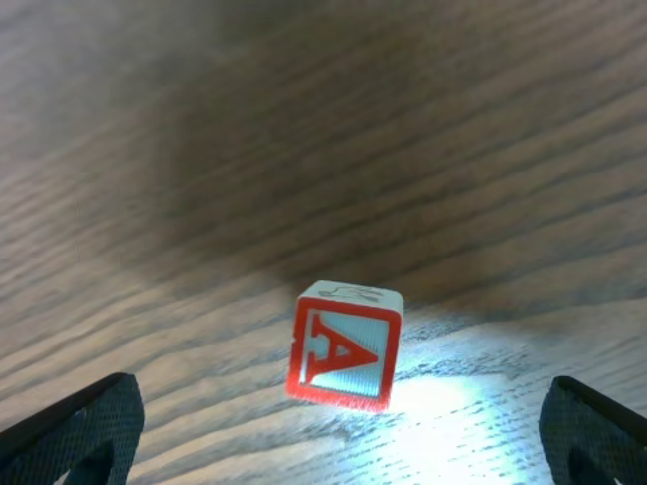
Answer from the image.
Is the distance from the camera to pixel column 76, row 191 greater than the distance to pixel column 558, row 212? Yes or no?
Yes
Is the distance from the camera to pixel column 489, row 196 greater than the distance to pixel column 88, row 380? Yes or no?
No
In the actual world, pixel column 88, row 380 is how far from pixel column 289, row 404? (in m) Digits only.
0.079
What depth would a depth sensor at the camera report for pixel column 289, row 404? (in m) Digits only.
0.156
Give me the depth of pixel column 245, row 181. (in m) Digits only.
0.154
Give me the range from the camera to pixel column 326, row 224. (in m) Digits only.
0.150
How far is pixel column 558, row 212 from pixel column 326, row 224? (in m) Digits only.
0.075
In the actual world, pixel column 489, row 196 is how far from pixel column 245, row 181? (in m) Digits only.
0.083
